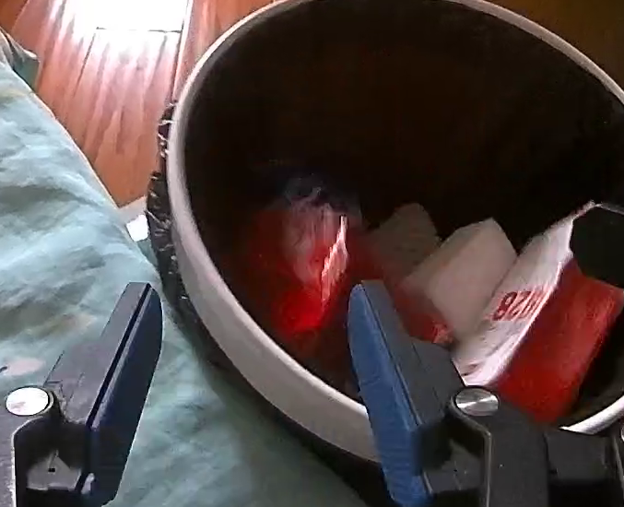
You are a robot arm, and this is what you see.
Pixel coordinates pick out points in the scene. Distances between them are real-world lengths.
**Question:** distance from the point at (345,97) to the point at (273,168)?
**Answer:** 5.0 centimetres

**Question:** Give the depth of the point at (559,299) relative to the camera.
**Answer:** 19.1 centimetres

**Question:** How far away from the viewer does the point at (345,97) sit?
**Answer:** 26.0 centimetres

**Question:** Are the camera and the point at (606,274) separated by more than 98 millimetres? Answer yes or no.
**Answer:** yes

